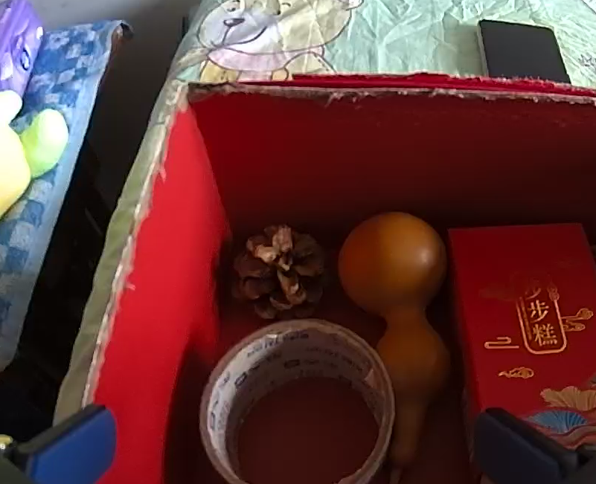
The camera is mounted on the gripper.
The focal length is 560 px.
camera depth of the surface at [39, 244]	39.8 centimeters
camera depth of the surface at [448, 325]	28.8 centimeters
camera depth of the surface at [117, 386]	18.0 centimeters
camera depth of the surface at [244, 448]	27.1 centimeters
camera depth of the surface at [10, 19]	48.9 centimeters
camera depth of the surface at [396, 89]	23.3 centimeters
